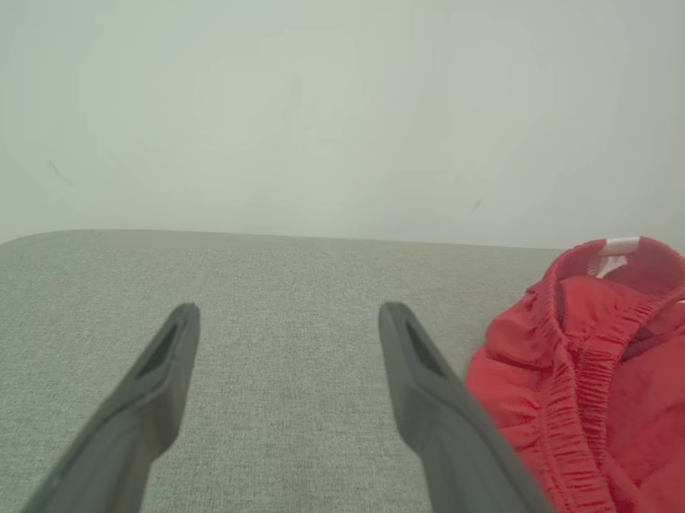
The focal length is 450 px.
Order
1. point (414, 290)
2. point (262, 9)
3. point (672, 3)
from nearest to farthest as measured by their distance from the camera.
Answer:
point (414, 290) < point (262, 9) < point (672, 3)

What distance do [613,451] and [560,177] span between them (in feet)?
1.655

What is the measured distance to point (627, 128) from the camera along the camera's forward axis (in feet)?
2.143

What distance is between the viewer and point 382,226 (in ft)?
2.159

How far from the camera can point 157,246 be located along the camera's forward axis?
419 mm

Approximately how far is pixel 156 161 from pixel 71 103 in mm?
123

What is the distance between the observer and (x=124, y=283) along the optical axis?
0.345 metres

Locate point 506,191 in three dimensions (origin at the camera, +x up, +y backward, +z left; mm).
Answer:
(88, -664, -226)

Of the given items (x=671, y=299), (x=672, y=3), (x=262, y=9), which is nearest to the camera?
(x=671, y=299)

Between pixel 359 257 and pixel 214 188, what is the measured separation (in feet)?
0.890

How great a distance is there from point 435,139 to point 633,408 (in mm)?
439

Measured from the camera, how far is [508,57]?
1.960ft

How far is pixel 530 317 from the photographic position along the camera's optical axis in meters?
0.272

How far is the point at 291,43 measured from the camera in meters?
0.555

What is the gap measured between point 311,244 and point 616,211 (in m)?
0.490

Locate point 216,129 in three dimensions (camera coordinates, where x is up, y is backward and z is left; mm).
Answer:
(163, -577, 163)

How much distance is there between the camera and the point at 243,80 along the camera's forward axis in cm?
56.1

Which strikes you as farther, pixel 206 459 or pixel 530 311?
pixel 530 311

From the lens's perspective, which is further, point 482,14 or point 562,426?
point 482,14

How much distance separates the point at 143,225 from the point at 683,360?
23.27 inches

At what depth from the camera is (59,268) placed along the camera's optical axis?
1.199 ft

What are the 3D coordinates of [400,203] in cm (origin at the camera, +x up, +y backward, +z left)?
(7.2, -64.9, -7.9)

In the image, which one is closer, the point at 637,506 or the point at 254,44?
the point at 637,506
